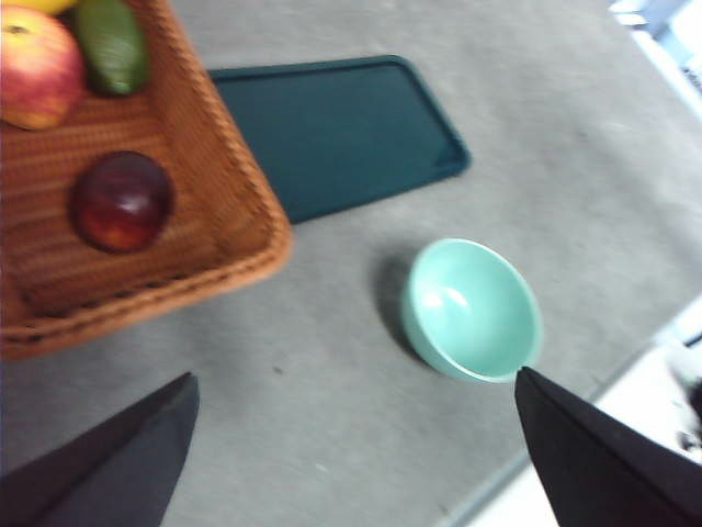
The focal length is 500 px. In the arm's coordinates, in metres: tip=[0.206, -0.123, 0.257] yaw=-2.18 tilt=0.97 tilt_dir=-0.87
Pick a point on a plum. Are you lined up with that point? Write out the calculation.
Plum: pixel (122, 202)
Where the gripper would land if it went straight down: (226, 506)
Error right in the picture ≈ -0.095 m
Error up in the picture ≈ 0.156 m
Picture right, in the arm's axes = (cos(yaw), sin(yaw)) = (cos(-2.18), sin(-2.18)) = (-0.572, -0.820)
Picture up, in the arm's axes = (-sin(yaw), cos(yaw)) = (0.820, -0.572)
Move = error right × picture right + error up × picture up = -0.095 × (-0.572, -0.820) + 0.156 × (0.820, -0.572) = (0.182, -0.011) m
Goal = tip + move = (0.206, -0.123) + (0.182, -0.011) = (0.388, -0.134) m
Distance to move = √(0.182² + (-0.011)²) = 0.182 m
Lined up (within 0.02 m)? 0.182 ≥ 0.02, so no
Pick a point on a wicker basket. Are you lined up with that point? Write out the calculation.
Wicker basket: pixel (224, 186)
Where the gripper would land if it went straight down: (226, 506)
Error right in the picture ≈ -0.039 m
Error up in the picture ≈ 0.206 m
Picture right, in the arm's axes = (cos(yaw), sin(yaw)) = (cos(-2.18), sin(-2.18)) = (-0.572, -0.820)
Picture up, in the arm's axes = (-sin(yaw), cos(yaw)) = (0.820, -0.572)
Move = error right × picture right + error up × picture up = -0.039 × (-0.572, -0.820) + 0.206 × (0.820, -0.572) = (0.191, -0.086) m
Goal = tip + move = (0.206, -0.123) + (0.191, -0.086) = (0.397, -0.209) m
Distance to move = √(0.191² + (-0.086)²) = 0.209 m
Lined up (within 0.02 m)? 0.209 ≥ 0.02, so no
